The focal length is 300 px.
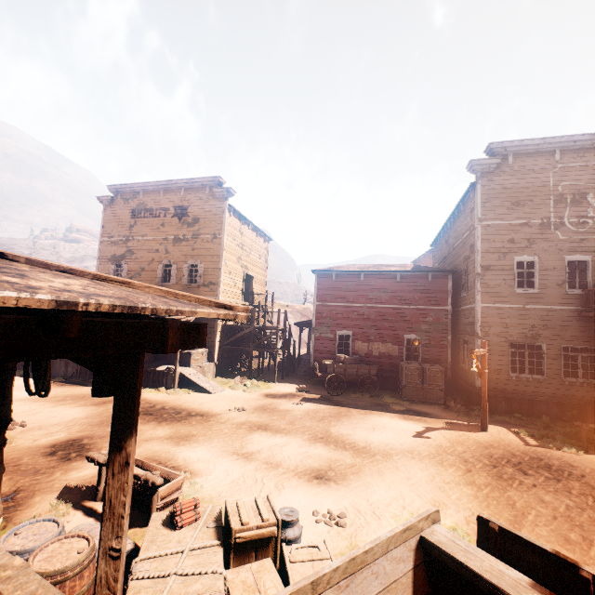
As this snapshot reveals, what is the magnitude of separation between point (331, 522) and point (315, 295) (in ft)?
47.1

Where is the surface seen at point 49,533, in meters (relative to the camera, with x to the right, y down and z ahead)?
(-3.07, 2.92, 3.69)

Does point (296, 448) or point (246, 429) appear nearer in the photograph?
point (296, 448)

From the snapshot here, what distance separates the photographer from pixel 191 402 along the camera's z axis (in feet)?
42.8

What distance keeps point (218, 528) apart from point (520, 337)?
14851mm

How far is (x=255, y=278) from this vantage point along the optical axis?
2416cm

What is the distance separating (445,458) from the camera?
8.66 meters

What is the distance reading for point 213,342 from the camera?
61.0 ft

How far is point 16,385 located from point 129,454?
17.4 m

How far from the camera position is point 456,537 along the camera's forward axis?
3131 millimetres

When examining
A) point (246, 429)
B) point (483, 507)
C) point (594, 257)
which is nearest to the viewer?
point (483, 507)

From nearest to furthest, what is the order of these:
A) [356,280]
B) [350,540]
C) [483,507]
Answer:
[350,540], [483,507], [356,280]

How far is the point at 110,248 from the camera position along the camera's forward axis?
2138cm

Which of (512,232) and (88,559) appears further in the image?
(512,232)

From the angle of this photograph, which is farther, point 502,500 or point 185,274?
point 185,274

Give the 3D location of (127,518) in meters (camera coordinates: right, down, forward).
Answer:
(-1.26, 1.64, 2.21)

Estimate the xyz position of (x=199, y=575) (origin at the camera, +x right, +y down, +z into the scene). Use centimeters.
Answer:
(-109, 309, 331)

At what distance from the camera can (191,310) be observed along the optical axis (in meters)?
2.00

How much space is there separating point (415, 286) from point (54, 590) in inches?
706

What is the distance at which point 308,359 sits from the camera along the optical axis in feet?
75.3

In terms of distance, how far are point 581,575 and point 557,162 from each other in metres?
17.2

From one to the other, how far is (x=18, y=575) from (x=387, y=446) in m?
8.67

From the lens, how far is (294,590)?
7.51ft
